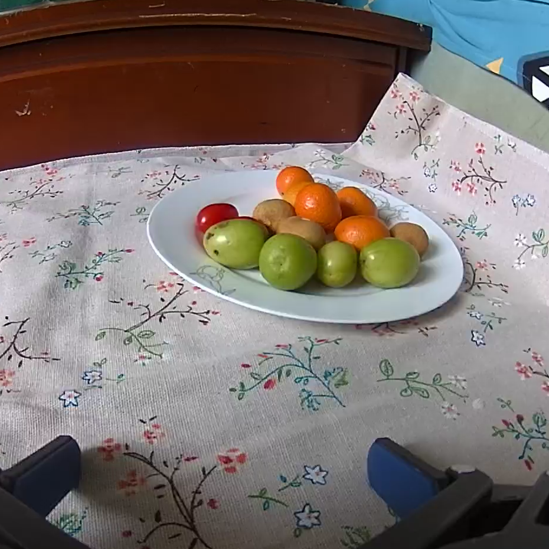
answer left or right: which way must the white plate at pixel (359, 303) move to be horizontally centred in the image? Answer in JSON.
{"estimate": "left"}
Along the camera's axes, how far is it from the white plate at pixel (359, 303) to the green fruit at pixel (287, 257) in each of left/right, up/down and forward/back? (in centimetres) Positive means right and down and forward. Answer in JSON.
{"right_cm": -3.8, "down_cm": -2.2, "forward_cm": -0.6}
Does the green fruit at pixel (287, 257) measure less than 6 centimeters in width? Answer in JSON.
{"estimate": true}
